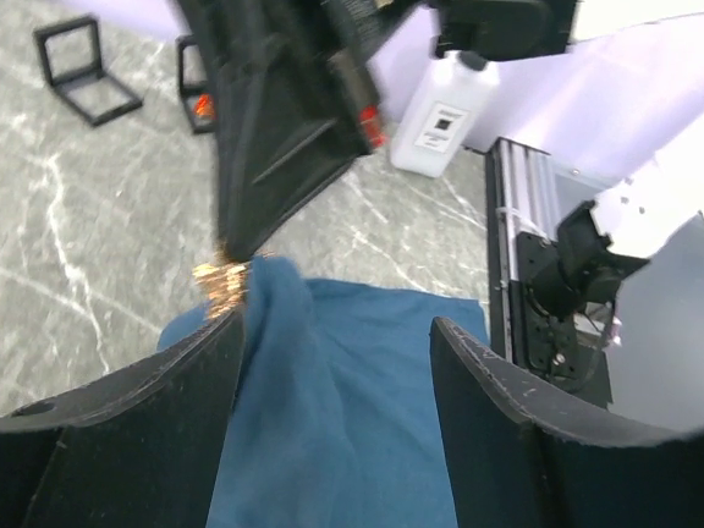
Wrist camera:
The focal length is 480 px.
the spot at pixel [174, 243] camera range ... 49 cm.
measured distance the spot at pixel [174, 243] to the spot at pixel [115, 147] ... 14 cm.
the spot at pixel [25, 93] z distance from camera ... 53 cm.
